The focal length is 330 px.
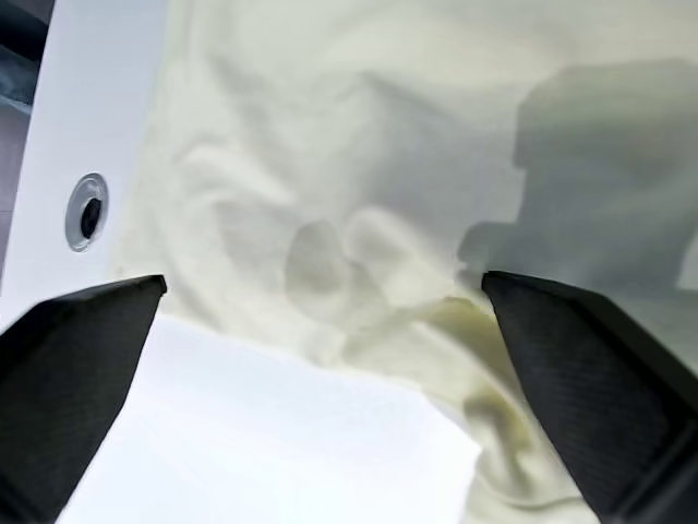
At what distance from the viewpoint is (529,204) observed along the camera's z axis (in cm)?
10.0

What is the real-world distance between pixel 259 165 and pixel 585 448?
160mm

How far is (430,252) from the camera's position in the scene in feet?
0.366

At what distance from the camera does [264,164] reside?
0.526ft

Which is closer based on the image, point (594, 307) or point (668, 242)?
point (594, 307)

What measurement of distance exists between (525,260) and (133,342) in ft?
0.372

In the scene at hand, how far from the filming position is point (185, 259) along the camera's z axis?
7.58 inches

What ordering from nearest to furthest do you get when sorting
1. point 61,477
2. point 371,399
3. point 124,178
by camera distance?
point 61,477 → point 371,399 → point 124,178

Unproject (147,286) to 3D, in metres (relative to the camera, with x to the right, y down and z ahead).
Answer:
(-0.058, 0.002, 0.094)

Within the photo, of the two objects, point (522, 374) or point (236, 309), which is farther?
point (236, 309)

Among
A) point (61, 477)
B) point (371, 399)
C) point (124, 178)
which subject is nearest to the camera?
point (61, 477)

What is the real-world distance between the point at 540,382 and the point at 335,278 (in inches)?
3.16

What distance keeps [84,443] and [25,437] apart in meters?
0.017

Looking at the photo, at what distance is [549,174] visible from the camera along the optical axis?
99mm

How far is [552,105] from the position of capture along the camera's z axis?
0.329ft

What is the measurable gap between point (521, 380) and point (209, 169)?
0.597 feet

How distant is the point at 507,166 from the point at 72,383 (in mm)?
124

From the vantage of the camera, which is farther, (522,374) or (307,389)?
(307,389)

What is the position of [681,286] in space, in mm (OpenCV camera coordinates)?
(88, 2, 87)

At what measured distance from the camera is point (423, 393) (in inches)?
4.50

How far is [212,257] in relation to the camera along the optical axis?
17.9cm

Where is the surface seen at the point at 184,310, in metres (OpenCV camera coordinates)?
(-0.096, 0.019, 0.191)

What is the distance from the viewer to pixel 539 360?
0.075 m
